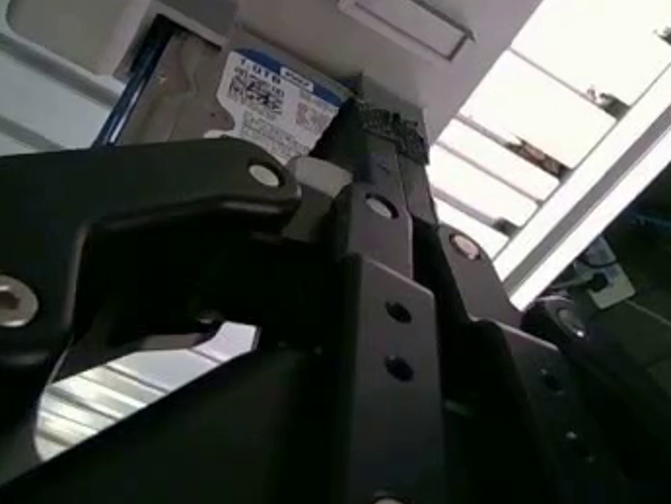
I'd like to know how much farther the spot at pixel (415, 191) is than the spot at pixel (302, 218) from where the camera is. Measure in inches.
0.9 in farther.
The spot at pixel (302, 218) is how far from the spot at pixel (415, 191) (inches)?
Estimated: 1.2 in.
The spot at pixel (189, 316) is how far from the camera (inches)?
Depth: 4.3 in.
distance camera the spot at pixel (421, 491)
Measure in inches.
Approximately 2.8 in.
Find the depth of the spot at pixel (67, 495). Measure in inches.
Depth: 2.5 in.
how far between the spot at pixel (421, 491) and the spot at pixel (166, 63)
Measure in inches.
roughly 8.7 in
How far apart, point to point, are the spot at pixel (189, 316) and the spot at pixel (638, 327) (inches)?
Just about 60.0 in.
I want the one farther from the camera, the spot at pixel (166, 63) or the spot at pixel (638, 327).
The spot at pixel (638, 327) is the farther one.
